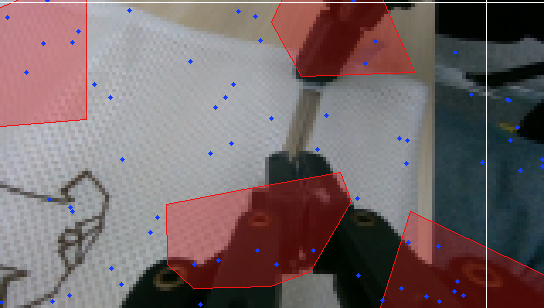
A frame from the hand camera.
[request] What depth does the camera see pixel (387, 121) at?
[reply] about 6.6 in
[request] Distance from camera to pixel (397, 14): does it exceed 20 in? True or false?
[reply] false
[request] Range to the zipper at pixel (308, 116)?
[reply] about 6.6 in
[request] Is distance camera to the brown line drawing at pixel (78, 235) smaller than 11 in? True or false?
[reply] true
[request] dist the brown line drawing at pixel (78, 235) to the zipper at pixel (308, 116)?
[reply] about 5.2 in
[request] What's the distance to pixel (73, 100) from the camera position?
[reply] about 6.1 in
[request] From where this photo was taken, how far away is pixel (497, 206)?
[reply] about 8.3 in
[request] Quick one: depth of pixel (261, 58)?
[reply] about 7.4 in
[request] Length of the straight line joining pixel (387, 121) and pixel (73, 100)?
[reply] about 7.1 in
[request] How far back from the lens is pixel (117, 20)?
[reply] about 7.4 in
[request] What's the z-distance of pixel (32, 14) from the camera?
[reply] about 7.4 in
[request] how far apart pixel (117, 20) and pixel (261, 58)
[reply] about 4.0 in
